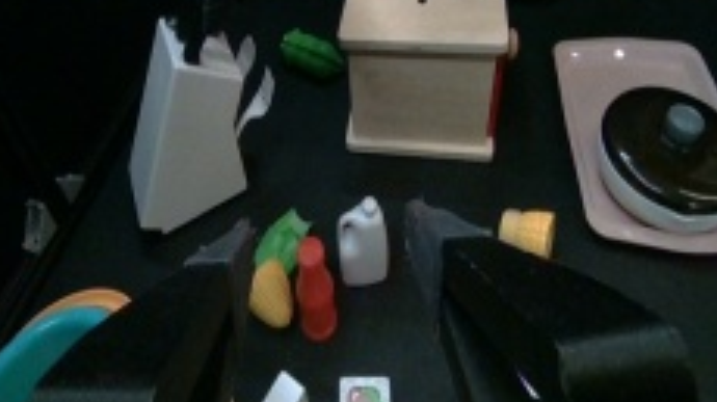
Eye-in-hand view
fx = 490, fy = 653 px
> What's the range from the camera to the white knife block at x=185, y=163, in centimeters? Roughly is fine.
46 centimeters.
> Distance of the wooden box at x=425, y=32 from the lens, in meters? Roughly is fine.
0.45 meters.
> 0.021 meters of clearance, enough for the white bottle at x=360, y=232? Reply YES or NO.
NO.
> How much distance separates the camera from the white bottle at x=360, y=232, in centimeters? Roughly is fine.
40 centimeters.
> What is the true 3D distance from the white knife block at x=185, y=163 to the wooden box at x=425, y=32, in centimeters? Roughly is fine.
24 centimeters.
